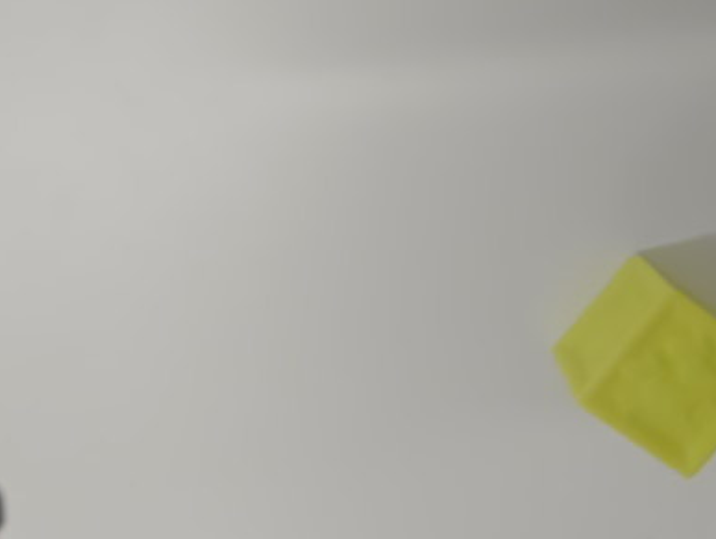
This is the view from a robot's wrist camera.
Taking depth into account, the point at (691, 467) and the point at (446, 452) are 0.11 meters apart.
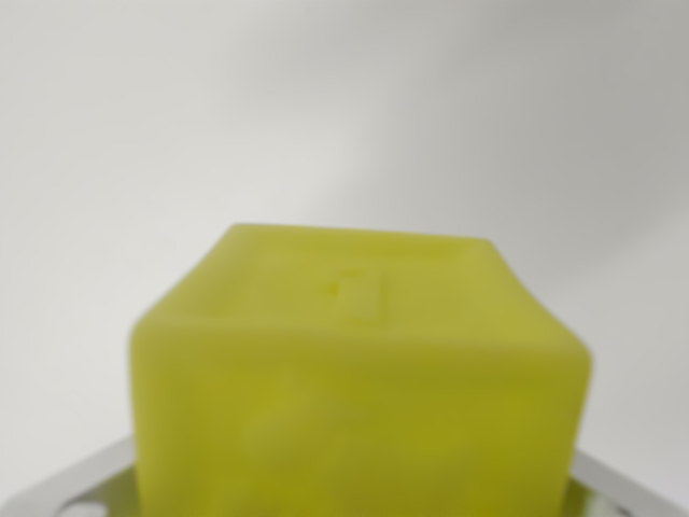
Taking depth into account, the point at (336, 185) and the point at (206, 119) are 0.09 meters apart.
